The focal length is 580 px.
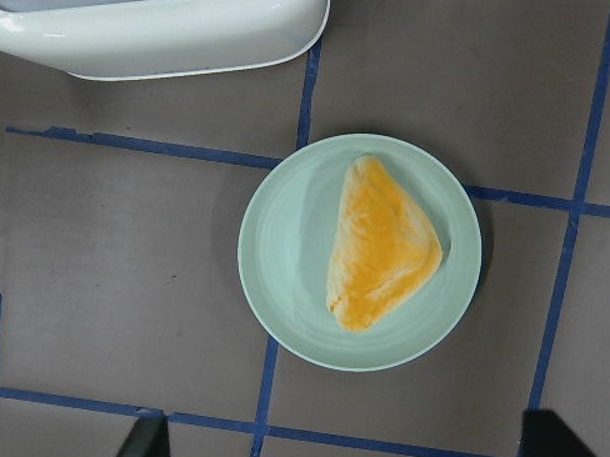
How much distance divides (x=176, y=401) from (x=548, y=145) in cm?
39.1

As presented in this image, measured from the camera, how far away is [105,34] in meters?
0.327

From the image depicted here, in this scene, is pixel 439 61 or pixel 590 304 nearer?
pixel 439 61

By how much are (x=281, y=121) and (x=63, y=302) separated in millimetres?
248

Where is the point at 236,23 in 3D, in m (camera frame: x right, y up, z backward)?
(-0.038, 0.115, -0.321)

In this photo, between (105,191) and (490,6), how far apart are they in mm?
355

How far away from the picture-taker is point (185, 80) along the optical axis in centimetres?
47.6

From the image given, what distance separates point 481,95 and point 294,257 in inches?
8.15

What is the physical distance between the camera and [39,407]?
20.59 inches

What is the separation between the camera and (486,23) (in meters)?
0.466

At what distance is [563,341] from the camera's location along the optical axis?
0.509 meters

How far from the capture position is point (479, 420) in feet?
1.709

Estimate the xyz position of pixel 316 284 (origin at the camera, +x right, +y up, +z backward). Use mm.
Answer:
(10, -48, -498)

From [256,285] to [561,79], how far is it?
30.5 cm

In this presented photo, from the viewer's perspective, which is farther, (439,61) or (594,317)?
(594,317)

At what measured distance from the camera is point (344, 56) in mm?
472

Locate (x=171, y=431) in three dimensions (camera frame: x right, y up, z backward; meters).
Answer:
(-0.120, -0.183, -0.527)

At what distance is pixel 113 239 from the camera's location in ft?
1.635

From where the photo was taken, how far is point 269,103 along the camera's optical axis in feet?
1.571

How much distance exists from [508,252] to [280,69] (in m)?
0.248
